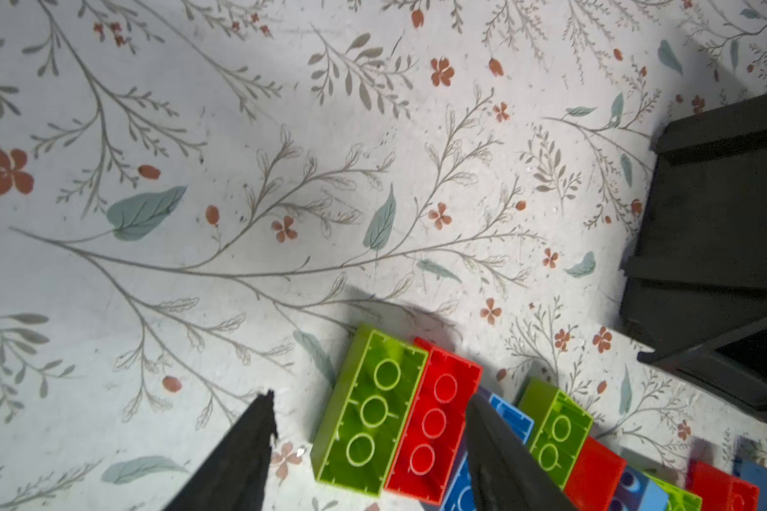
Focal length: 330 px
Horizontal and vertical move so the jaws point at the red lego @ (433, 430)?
That's 3.2 centimeters to the right and 6.5 centimeters down.
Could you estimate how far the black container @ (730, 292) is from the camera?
Approximately 17.1 centimeters.
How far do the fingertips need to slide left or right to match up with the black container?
18.9 centimeters to the right, more or less.
